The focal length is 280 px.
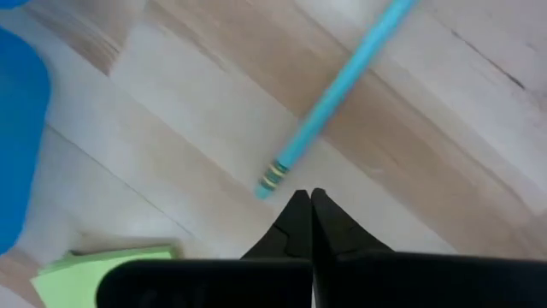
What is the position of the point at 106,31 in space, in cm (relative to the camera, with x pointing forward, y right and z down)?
(12.4, -7.6, -5.6)

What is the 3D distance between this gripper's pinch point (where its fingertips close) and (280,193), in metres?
0.026

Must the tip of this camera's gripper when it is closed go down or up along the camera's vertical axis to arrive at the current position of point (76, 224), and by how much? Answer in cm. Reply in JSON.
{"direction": "down", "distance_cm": 2.2}

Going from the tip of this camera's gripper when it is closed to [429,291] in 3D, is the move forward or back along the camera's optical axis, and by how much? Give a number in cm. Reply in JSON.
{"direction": "back", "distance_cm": 7.3}

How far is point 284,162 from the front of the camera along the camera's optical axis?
126mm

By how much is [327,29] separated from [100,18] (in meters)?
0.100

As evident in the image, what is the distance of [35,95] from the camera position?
127 millimetres

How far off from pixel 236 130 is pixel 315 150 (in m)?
0.037

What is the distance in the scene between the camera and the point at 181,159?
13.7 cm

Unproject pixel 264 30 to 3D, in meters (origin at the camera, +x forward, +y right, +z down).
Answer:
(0.113, -0.004, -0.051)

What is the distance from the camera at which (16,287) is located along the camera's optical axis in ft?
0.606

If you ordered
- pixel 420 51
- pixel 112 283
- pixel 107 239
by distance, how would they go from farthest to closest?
pixel 107 239 → pixel 420 51 → pixel 112 283

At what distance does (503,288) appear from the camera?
0.035m

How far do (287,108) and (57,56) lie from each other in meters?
0.113

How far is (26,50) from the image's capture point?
0.413ft

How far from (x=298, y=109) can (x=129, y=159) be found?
9.0cm

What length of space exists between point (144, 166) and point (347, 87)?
10.6 centimetres

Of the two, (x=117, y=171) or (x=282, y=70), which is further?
(x=117, y=171)

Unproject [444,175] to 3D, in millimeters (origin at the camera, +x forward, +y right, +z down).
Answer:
(119, 73, 9)

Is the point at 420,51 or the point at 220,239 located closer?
the point at 420,51

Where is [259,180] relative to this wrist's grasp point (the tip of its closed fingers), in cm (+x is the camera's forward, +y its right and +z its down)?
(2.5, -1.8, -0.6)

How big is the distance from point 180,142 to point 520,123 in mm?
145

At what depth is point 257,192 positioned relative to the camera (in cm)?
13.4

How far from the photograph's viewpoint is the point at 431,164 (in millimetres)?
119

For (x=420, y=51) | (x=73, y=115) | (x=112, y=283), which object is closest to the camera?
(x=112, y=283)

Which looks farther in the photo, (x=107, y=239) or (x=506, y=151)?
(x=107, y=239)

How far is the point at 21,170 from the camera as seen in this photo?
13.8cm
